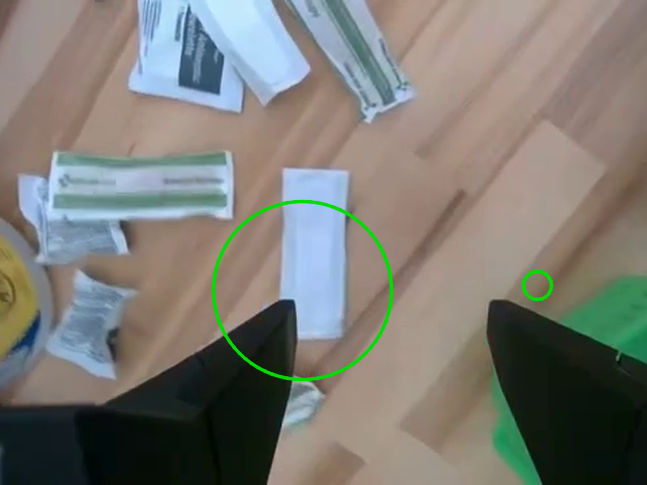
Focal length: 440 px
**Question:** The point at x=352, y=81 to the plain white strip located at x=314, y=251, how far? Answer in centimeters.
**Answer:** Looks like 8.4cm.

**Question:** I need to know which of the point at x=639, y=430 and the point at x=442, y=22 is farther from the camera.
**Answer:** The point at x=442, y=22, it's more distant.

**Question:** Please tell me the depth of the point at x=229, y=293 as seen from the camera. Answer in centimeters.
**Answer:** It's roughly 23.3cm from the lens.

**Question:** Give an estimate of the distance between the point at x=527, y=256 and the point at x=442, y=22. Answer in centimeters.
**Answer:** My estimate is 12.1cm.

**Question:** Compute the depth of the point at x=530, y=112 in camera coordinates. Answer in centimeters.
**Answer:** That's 20.2cm.

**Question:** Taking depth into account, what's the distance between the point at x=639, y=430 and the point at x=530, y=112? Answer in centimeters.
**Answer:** Approximately 18.1cm.

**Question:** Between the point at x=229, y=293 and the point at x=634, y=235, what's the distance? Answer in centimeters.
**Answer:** Around 21.0cm, point to point.

